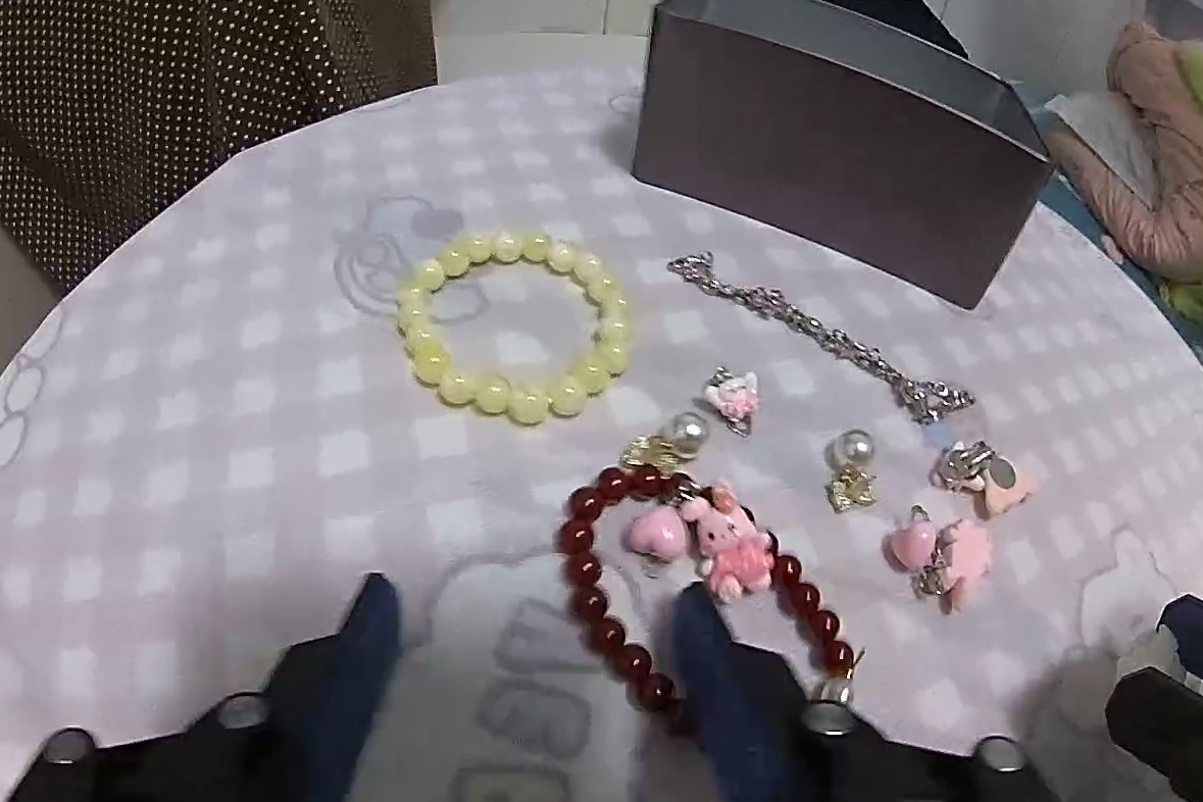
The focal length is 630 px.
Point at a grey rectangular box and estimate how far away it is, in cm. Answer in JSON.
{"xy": [788, 110], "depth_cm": 16.9}
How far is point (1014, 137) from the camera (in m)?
0.169
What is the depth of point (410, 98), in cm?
25.2
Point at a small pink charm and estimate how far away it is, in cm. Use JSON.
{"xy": [657, 535], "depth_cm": 13.0}
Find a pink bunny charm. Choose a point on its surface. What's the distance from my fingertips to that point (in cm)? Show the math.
Where the fingertips would meet: pixel (536, 602), depth ≈ 13.1 cm
Pink bunny charm: pixel (737, 562), depth ≈ 12.7 cm
Ahead = object depth − fingertip depth = 12.7 − 13.1 = -0.4 cm
Right of the fingertips ≈ 4.3 cm
Down from the fingertips ≈ -0.8 cm
Straight-line distance = √(ahead² + right² + down²) = √((-0.4)² + 4.3² + (-0.8)²) = 4.4 cm
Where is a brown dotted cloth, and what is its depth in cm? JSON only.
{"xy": [147, 28], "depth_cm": 39.0}
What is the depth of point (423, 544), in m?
0.134
